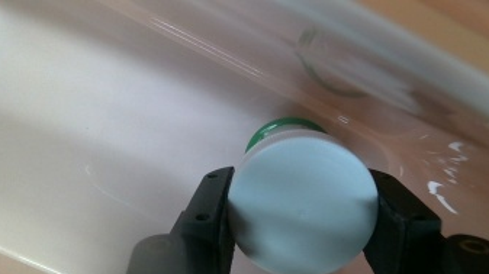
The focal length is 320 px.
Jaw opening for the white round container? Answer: 4.1 cm.
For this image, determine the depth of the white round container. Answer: 8.6 cm.
